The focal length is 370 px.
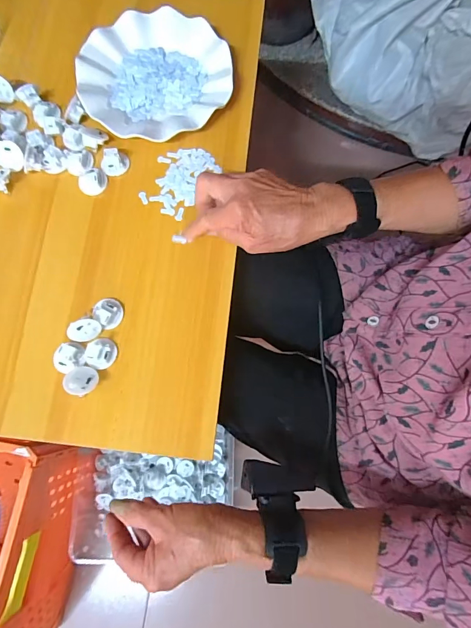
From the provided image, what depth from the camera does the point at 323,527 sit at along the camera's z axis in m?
0.334

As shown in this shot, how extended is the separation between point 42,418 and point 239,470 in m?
0.581

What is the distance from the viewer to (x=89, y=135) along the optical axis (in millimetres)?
427

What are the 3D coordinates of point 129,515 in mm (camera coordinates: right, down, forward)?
(-100, 190, 348)

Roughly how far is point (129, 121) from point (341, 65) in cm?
65.3

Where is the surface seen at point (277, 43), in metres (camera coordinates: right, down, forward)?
(0.115, -0.738, 1.009)

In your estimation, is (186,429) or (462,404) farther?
(186,429)

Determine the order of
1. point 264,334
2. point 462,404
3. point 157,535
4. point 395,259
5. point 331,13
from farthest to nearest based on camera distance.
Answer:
point 331,13
point 264,334
point 395,259
point 157,535
point 462,404

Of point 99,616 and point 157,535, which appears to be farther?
point 99,616

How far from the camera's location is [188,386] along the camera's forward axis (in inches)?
15.36

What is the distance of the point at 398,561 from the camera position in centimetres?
31.0

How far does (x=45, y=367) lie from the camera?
1.254ft

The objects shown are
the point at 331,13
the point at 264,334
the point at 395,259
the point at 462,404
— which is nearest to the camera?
the point at 462,404

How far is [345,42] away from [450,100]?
0.266 m

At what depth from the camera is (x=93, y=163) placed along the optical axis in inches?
17.36

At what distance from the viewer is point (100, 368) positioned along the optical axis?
1.261ft

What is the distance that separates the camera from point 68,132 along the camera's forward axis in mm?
437

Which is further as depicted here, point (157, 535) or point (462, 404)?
point (157, 535)

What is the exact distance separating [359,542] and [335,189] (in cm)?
32.9

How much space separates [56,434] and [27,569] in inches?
15.32

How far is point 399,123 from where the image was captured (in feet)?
2.880

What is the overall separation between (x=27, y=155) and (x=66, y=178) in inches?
1.74

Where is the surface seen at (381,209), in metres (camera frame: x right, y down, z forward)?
(0.143, -0.103, 0.363)
